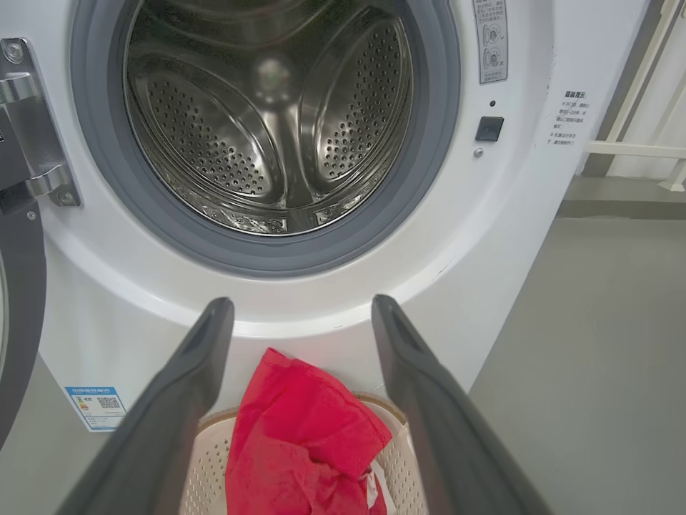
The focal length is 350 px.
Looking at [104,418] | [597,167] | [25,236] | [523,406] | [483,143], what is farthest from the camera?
[597,167]

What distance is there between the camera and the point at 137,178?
0.981 ft

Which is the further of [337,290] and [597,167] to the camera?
[597,167]

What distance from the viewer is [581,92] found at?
30.9 centimetres

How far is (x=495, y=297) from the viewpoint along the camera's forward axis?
43.1 cm

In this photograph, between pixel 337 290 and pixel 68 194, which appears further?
pixel 337 290

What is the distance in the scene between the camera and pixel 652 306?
0.877 metres

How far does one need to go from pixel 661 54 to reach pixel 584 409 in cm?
132.7

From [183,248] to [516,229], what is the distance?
1.130ft

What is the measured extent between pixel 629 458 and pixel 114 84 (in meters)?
0.812

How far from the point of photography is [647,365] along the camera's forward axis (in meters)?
0.715

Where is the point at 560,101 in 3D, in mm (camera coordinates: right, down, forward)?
(185, -133, 310)

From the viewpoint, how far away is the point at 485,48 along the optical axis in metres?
0.290

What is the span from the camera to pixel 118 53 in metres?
0.248

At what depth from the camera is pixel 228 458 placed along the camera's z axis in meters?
0.389

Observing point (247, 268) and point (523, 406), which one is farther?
point (523, 406)

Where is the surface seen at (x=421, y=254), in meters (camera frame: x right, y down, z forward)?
(0.085, -0.002, 0.395)

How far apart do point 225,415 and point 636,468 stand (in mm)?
596

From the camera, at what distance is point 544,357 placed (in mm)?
714

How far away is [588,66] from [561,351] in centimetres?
59.3

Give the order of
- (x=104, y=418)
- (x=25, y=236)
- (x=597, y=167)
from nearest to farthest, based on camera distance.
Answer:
(x=25, y=236) → (x=104, y=418) → (x=597, y=167)

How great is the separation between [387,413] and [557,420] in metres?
0.344

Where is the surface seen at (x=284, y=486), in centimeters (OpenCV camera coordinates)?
(-5.5, 21.7, 32.6)
